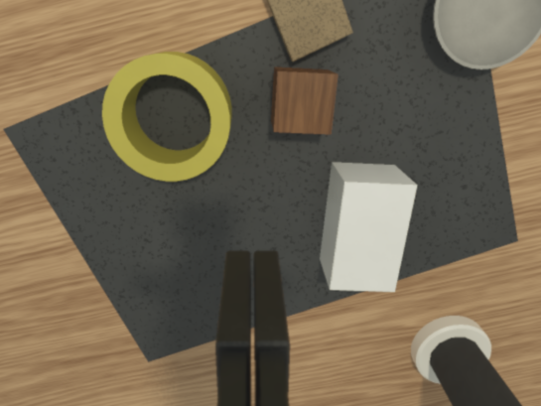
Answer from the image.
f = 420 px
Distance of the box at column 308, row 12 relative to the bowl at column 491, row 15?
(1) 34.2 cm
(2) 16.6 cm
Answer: 2
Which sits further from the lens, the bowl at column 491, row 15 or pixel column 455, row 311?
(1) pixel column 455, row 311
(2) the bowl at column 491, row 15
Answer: 1
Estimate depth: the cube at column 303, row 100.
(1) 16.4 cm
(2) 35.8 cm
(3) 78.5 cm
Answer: 2
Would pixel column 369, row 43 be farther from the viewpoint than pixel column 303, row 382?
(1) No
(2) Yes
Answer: 1
